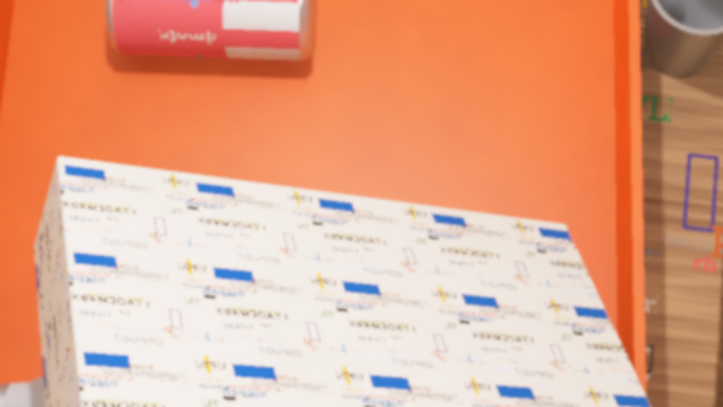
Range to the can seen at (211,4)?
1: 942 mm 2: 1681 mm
1
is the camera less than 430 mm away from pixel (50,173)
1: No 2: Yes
1
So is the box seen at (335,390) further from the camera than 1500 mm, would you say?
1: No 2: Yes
1
